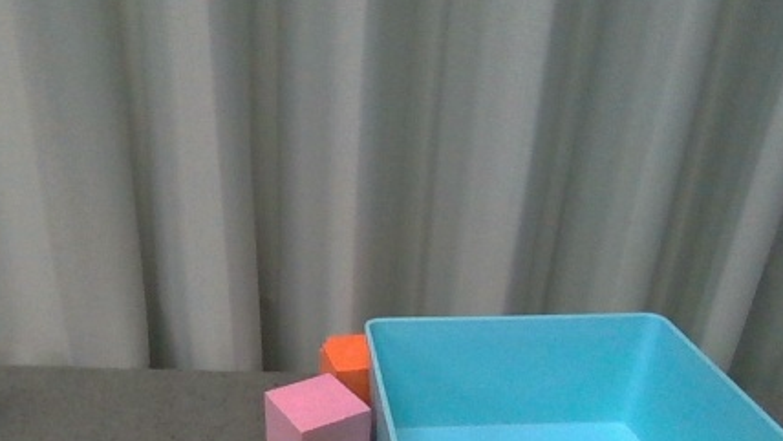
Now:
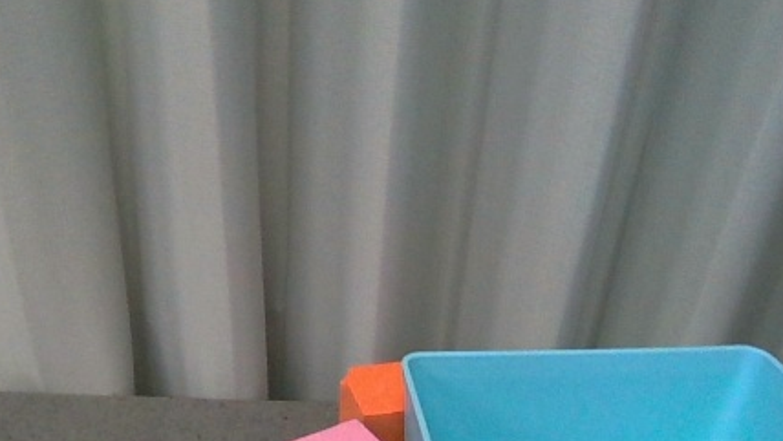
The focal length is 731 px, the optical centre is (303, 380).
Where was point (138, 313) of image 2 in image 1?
[152, 298]
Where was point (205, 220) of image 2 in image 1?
[208, 217]
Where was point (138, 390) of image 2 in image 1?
[152, 364]
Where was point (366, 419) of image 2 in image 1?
[338, 374]
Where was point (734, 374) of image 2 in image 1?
[639, 337]
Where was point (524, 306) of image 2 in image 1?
[475, 289]
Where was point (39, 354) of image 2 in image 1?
[70, 331]
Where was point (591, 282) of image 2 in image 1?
[532, 269]
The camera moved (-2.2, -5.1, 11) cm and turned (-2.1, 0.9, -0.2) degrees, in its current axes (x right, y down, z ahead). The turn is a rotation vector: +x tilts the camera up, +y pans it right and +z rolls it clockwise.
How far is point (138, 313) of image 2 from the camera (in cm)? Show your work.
In image 1: (152, 298)
Lens distortion: small
With the camera's turn undone = (152, 298) rotated by (2.1, -0.9, 0.2) degrees = (140, 270)
Shift in y = 270 − 313 = -43 px
Pixels from centre = 270 − 380 = -110 px
Depth = (focal length × move down − pixels from centre × move ahead) / shift = (731 × (-5.1) − (-110) × 11) / (-43) = (-3728.1 − (-1210)) / (-43) = -2518.1 / (-43) = 58.6 cm
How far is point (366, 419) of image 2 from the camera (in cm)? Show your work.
In image 1: (338, 374)
Lens distortion: small
With the camera's turn undone = (338, 374) rotated by (2.1, -0.9, 0.2) degrees = (327, 347)
Shift in y = 347 − 419 = -72 px
Pixels from centre = 347 − 380 = -33 px
Depth = (focal length × move down − pixels from centre × move ahead) / shift = (731 × (-5.1) − (-33) × 11) / (-72) = (-3728.1 − (-363)) / (-72) = -3365.1 / (-72) = 46.7 cm
